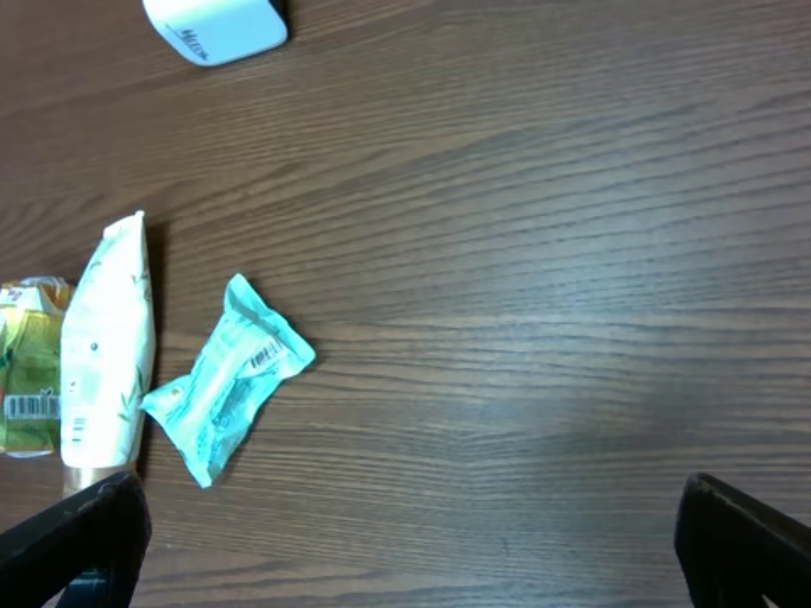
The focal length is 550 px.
In the camera's frame, with x right, y down, z forward, what is the (x, y, z) position of the black-and-white barcode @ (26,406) in centimetres?
[-28.8, 7.9, 40.8]
Vector, fingertips to the white tube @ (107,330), camera axes x right, y down, z forward, centimetres.
[-22.1, -1.4, 30.6]
